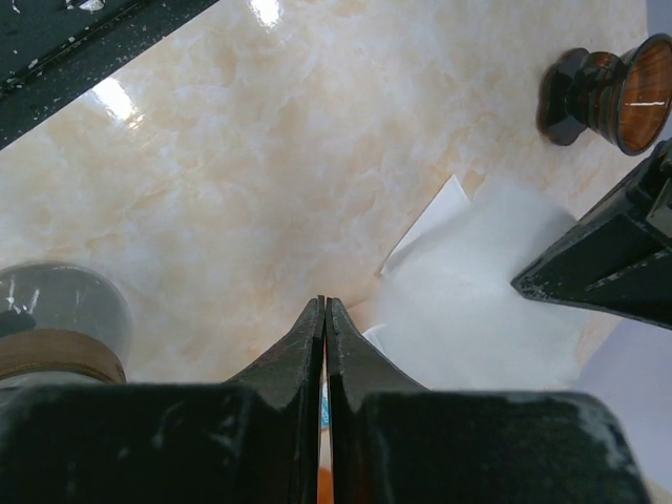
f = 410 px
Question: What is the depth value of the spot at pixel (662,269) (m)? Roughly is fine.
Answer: 0.15 m

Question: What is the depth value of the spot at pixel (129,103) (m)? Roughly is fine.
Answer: 0.24 m

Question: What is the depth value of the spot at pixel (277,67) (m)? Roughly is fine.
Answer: 0.27 m

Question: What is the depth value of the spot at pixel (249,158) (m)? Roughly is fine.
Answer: 0.28 m

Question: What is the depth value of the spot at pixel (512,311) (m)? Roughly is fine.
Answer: 0.15 m

